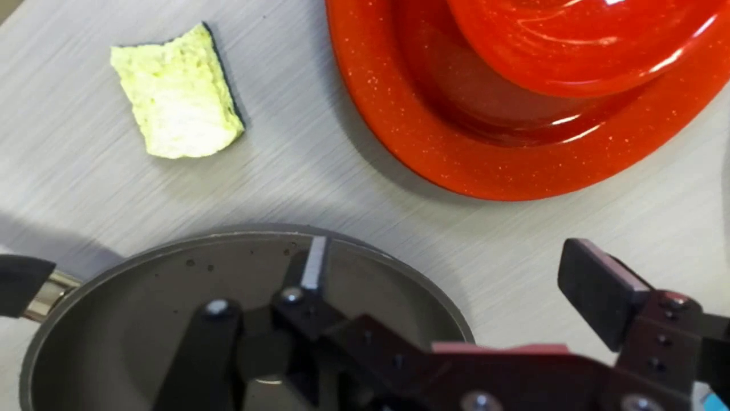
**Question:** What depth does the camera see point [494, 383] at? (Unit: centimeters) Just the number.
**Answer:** 8.5

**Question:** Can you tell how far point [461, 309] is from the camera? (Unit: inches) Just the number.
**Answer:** 14.2

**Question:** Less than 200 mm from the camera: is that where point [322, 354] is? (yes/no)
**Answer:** Yes.

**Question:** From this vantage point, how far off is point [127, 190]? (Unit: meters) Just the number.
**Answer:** 0.273

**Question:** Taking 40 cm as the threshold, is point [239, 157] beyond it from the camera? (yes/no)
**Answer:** No.

